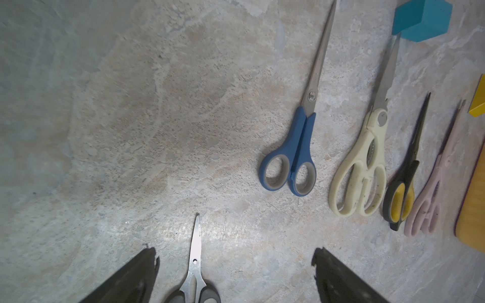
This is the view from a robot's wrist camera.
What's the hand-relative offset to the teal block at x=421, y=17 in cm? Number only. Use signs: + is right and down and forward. [17.9, -12.8, 14.1]
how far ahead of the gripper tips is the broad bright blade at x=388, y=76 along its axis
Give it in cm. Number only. 14.1
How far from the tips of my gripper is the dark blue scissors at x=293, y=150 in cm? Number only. 10.0
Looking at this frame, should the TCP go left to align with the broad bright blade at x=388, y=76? No.
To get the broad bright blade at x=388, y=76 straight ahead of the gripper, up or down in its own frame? up
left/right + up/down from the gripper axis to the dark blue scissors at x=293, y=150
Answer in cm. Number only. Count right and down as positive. [5.4, -2.3]
